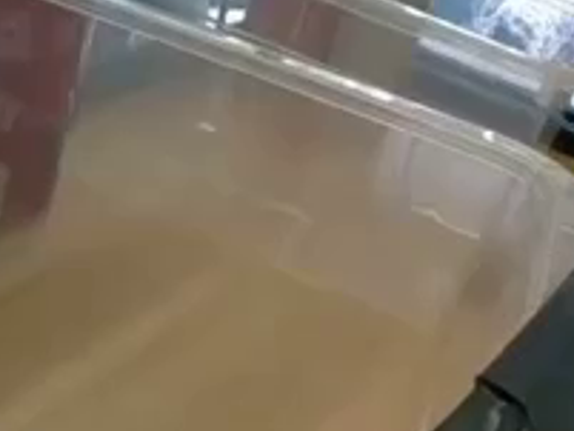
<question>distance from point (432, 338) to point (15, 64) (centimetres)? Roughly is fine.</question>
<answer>22 cm.</answer>
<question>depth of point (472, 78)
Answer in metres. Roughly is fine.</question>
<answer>0.38 m.</answer>
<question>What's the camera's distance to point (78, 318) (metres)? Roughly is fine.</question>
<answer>0.41 m.</answer>
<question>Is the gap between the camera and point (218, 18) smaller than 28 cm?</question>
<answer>No.</answer>
